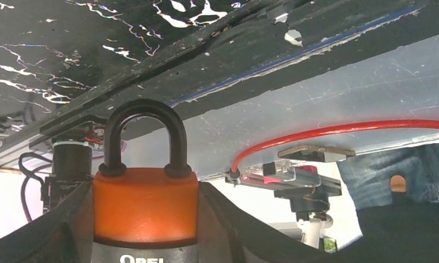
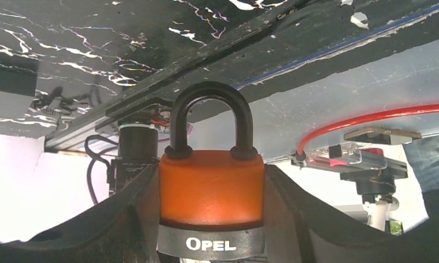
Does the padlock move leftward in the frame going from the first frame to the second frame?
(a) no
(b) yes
(a) no
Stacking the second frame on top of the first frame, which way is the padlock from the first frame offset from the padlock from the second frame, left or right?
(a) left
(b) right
(a) left
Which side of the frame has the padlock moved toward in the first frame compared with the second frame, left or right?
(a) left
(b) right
(a) left
